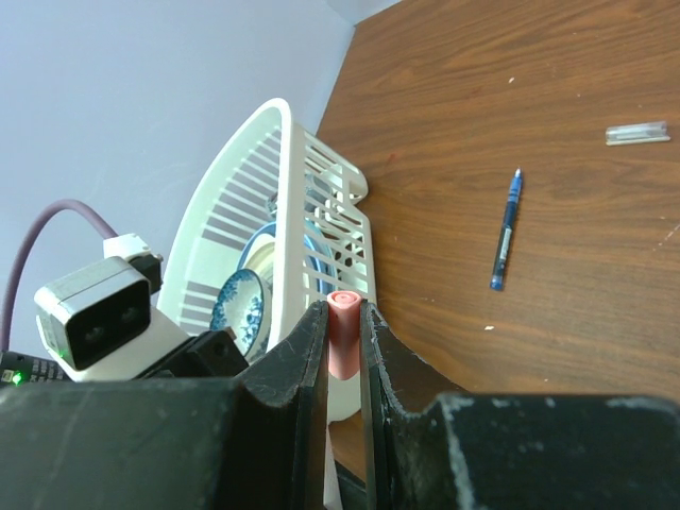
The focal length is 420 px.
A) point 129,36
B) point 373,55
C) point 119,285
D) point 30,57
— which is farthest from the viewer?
point 373,55

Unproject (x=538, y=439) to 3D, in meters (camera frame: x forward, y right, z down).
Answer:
(0.031, 0.014, 0.013)

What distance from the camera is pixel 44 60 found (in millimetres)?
545

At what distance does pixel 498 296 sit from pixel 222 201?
0.454 metres

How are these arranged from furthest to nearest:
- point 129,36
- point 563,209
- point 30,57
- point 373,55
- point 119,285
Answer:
point 373,55 → point 129,36 → point 30,57 → point 563,209 → point 119,285

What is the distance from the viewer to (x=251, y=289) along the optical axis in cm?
53.3

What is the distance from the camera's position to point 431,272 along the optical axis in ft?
1.477

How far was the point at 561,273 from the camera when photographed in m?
0.345

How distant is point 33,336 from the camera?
22.95 inches

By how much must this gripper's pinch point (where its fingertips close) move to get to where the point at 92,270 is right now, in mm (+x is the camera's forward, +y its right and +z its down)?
(42, -117, -14)

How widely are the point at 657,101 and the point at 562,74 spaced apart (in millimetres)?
99

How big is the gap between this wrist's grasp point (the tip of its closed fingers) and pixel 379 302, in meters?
0.351

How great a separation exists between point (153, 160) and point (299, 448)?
0.676 m

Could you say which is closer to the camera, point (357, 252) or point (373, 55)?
point (357, 252)

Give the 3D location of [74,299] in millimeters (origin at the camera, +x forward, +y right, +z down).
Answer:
(177, -117, 16)

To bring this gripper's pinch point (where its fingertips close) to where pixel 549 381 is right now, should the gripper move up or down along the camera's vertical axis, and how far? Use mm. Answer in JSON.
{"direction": "down", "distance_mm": 76}

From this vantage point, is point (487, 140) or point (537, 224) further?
point (487, 140)

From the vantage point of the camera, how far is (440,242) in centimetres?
45.5

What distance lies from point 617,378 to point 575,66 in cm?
29.1

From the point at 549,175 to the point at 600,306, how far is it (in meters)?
0.131

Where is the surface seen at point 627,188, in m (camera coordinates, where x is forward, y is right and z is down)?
(0.326, 0.220, -0.058)

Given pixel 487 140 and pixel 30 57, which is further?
pixel 30 57

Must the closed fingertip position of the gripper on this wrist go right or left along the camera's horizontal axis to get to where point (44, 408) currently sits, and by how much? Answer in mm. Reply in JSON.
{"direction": "left", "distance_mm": 23}

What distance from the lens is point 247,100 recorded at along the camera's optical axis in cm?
71.2

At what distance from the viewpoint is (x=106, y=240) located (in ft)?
0.738

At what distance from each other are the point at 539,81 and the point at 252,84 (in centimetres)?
47.6

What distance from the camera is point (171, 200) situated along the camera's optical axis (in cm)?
66.7
